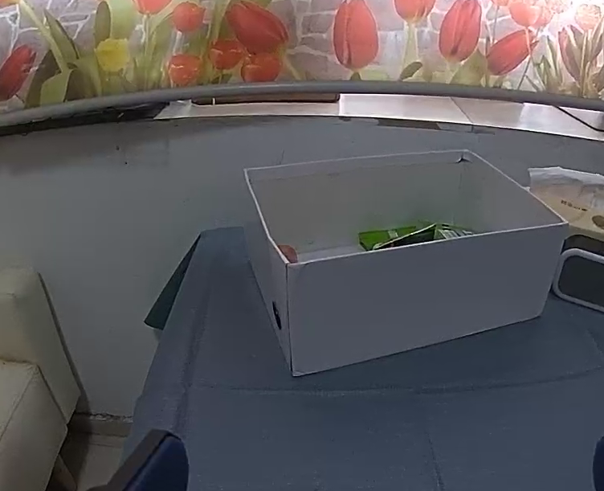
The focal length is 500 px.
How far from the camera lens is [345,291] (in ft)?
1.31

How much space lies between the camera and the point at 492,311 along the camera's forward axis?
0.47 meters

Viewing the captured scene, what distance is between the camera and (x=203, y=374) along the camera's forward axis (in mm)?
438

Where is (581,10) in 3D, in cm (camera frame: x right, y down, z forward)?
(38.8, -36.1, 58.3)

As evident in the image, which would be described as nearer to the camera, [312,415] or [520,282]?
[312,415]

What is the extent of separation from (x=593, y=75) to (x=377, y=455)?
0.65 m

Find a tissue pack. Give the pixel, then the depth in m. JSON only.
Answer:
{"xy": [580, 200], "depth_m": 0.542}

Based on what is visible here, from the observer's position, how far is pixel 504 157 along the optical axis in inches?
27.58

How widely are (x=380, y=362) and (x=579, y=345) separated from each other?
0.22 meters

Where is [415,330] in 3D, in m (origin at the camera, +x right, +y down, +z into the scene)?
(0.105, 0.079, 0.446)

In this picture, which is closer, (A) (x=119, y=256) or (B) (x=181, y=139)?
(B) (x=181, y=139)

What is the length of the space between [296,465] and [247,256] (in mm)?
307

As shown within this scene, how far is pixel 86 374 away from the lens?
38.93 inches

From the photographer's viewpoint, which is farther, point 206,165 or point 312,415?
point 206,165

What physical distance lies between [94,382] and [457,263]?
0.88 m

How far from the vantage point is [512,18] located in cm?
59.7

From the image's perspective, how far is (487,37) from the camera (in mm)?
615

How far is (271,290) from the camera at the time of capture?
0.47 metres

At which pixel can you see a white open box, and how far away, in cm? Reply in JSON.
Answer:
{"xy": [409, 290], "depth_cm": 41.8}
